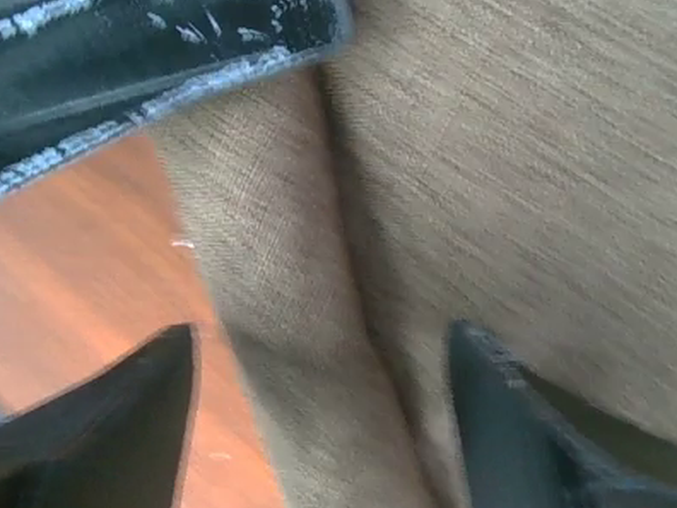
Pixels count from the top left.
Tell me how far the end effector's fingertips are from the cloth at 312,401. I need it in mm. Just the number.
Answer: 17
